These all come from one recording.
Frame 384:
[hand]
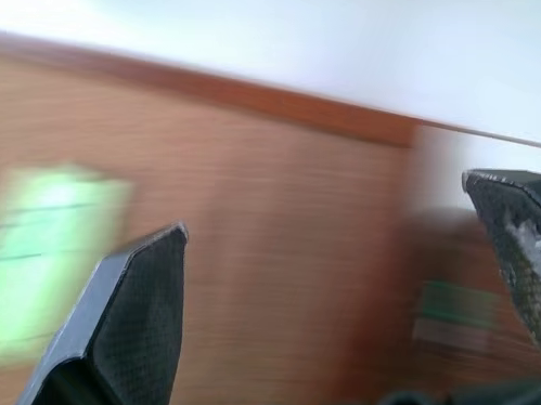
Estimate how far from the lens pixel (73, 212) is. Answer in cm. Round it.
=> 18 cm.
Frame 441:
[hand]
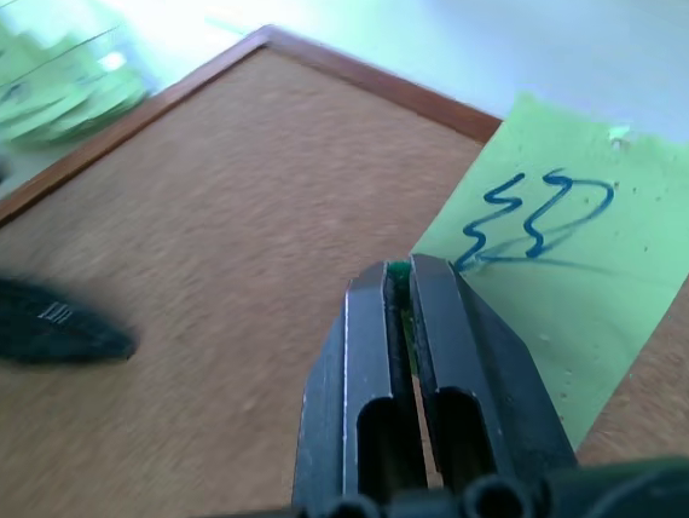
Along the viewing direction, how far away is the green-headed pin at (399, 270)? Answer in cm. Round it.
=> 11 cm.
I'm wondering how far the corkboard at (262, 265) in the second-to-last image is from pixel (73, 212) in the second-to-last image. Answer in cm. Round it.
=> 8 cm.
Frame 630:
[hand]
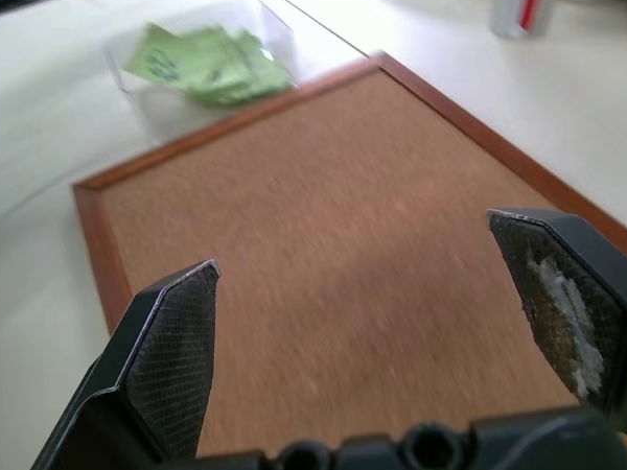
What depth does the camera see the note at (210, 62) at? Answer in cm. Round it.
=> 38 cm.
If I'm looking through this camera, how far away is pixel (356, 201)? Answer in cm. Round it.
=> 30 cm.
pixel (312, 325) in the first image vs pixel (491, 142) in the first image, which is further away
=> Pixel (491, 142) in the first image.
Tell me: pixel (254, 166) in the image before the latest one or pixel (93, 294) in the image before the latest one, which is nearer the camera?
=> Pixel (93, 294) in the image before the latest one.
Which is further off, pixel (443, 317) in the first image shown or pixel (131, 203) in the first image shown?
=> Pixel (131, 203) in the first image shown.
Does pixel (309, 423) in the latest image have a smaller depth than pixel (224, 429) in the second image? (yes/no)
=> No.
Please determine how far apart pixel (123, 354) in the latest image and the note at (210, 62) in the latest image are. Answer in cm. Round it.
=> 37 cm.
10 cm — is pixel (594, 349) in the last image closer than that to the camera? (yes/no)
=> Yes.
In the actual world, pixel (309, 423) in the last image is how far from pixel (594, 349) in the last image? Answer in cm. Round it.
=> 17 cm.
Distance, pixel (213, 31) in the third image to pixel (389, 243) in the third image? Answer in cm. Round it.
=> 28 cm.
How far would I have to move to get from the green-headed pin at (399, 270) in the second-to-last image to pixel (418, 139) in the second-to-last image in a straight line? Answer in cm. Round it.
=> 16 cm.
